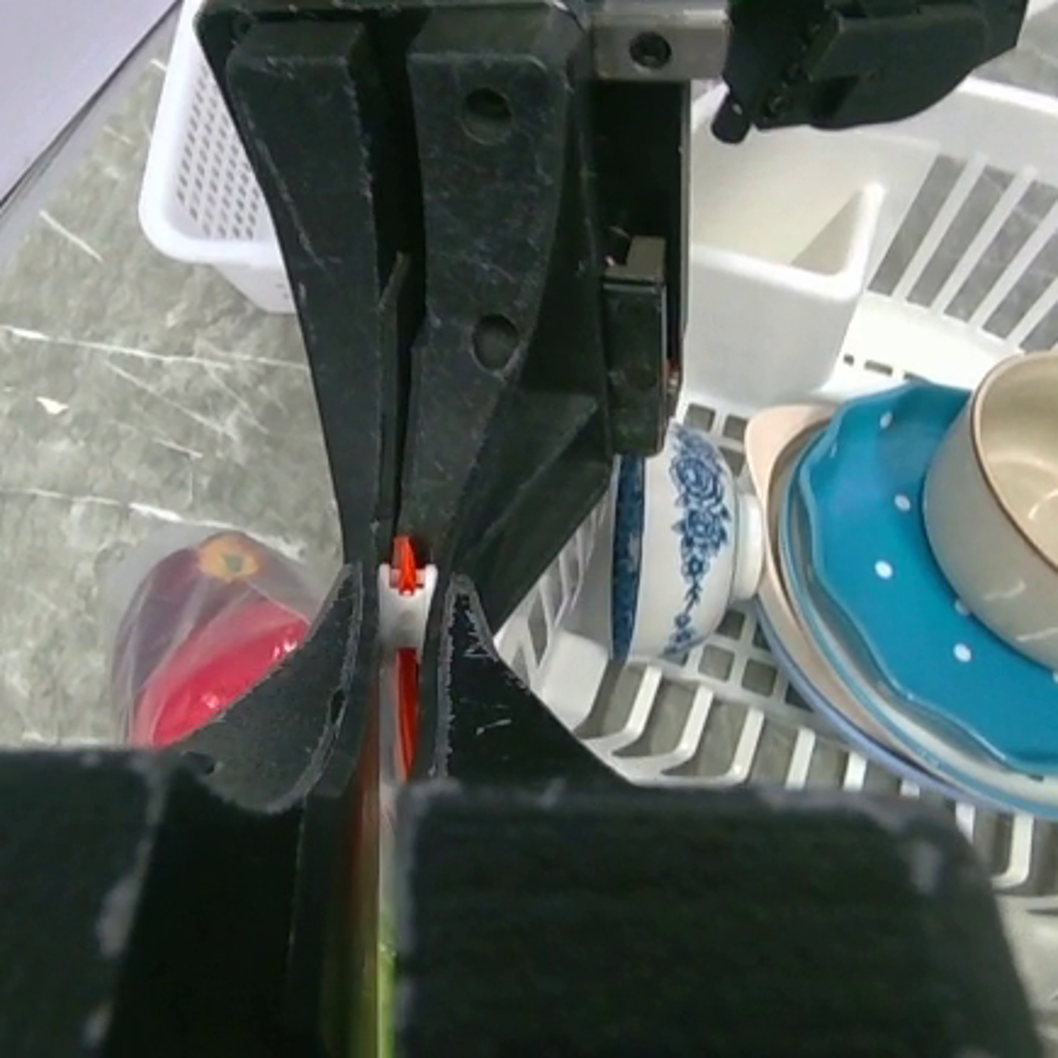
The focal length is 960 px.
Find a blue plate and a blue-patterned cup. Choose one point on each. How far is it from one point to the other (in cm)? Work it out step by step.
Blue plate: at (1039, 723), depth: about 37.5 cm
Blue-patterned cup: at (689, 533), depth: about 38.4 cm
Difference in the image plane: about 15.7 cm
Depth difference = 38.4 - 37.5 = 0.9 cm
Total distance = sqrt(difference in the image plane^2 + depth difference^2) = sqrt(15.7^2 + 0.9^2) = 15.7 cm
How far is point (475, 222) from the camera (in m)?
0.137
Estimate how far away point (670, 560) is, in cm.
38.2
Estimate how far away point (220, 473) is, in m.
0.538
